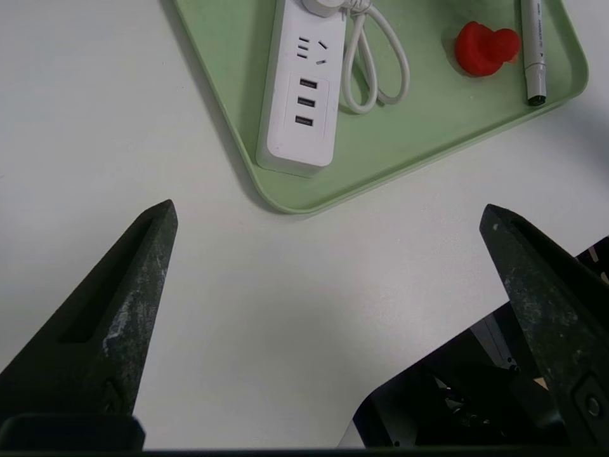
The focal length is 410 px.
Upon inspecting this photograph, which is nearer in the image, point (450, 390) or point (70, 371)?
point (70, 371)

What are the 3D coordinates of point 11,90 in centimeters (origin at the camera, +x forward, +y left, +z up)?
(25.2, 18.4, 8.7)

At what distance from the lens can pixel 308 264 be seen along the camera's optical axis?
30.3 cm

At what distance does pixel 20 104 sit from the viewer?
253 millimetres

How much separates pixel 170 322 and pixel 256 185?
0.354ft

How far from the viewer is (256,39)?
309mm

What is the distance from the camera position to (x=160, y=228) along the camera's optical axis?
10.8cm

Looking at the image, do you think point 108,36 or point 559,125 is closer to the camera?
point 108,36

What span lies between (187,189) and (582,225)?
0.38 meters

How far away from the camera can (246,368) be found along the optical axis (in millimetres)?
278

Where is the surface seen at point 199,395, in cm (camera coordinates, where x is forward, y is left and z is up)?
(26.5, 6.9, -10.9)

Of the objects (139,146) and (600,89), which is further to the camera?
(600,89)

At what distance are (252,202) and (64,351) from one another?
228 millimetres

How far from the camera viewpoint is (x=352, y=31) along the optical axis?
0.30m

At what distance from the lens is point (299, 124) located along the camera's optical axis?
0.911 ft

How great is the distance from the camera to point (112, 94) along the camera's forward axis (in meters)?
0.27

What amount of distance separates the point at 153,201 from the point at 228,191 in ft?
0.17

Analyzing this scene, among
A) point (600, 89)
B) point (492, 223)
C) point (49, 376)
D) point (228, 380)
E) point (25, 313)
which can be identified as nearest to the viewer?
point (49, 376)

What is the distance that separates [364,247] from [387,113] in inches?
4.51

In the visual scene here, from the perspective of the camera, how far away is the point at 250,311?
0.932ft

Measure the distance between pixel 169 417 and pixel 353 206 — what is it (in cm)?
19.7

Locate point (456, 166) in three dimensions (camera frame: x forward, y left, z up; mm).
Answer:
(361, -133, 54)

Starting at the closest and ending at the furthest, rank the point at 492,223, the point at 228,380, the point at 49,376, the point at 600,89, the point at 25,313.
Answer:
the point at 49,376 < the point at 492,223 < the point at 25,313 < the point at 228,380 < the point at 600,89
